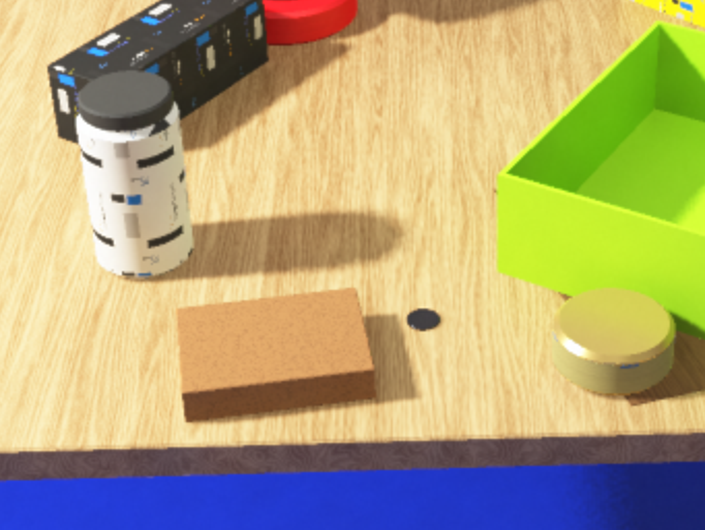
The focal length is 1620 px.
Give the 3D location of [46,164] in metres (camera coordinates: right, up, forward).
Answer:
(-0.260, 0.086, 1.395)

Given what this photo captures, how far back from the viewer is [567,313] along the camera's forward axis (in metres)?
1.13

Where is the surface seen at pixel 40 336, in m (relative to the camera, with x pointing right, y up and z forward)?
(-0.226, -0.051, 1.200)

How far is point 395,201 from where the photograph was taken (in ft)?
4.35

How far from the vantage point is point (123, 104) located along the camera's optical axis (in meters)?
1.18

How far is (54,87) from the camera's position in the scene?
4.588 feet

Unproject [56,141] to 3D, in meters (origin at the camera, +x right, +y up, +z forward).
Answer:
(-0.257, 0.107, 1.426)

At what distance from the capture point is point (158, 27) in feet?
4.72

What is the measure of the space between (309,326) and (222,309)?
67mm

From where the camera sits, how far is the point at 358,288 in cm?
122.9

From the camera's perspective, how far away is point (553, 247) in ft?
3.92

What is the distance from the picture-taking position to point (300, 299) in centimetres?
117.7

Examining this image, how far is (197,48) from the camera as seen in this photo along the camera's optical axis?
1434mm
